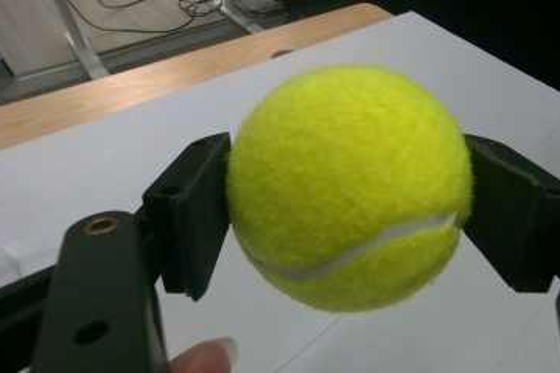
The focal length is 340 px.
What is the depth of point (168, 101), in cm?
36.8
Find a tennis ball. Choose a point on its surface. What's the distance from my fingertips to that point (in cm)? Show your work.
Where the fingertips would meet: at (336, 171), depth ≈ 10.8 cm
Tennis ball: at (347, 188), depth ≈ 7.6 cm
Forward = object depth - fingertip depth = 7.6 - 10.8 = -3.2 cm
Right of the fingertips ≈ 0.1 cm
Down from the fingertips ≈ 0.5 cm
Distance = sqrt(forward^2 + right^2 + down^2) = sqrt((-3.2)^2 + 0.1^2 + 0.5^2) = 3.2 cm
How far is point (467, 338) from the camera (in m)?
0.238
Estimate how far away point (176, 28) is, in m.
1.783
